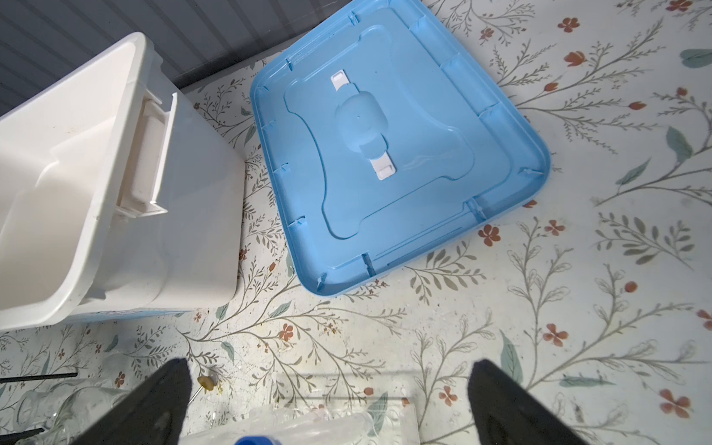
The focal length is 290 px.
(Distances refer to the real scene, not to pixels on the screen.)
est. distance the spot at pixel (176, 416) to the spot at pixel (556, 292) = 249 mm.
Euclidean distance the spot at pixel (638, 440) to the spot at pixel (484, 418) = 177 mm.
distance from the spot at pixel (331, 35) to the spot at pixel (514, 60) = 232 mm.
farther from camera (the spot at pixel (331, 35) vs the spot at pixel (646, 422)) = The spot at pixel (331, 35).
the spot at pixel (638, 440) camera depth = 196 mm.
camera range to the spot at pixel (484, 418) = 95 mm.
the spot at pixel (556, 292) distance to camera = 231 mm.
